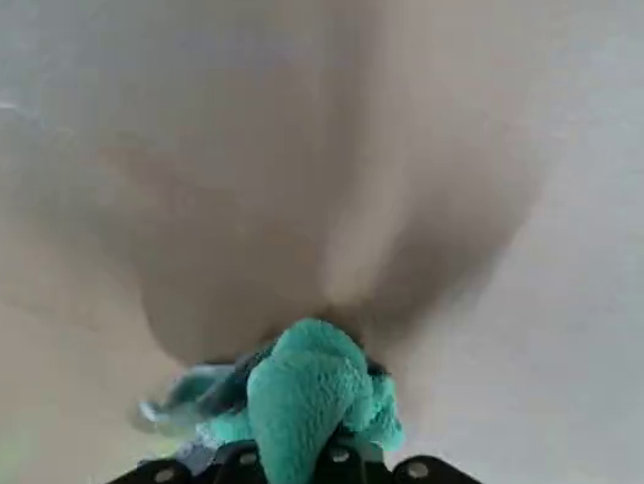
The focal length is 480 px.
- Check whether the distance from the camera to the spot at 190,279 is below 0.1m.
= no
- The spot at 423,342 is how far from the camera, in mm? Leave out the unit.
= 136
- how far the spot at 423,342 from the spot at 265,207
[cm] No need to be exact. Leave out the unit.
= 6
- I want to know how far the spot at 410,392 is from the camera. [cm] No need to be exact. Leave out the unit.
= 15
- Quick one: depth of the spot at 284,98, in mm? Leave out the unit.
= 99
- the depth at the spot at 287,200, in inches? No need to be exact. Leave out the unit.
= 5
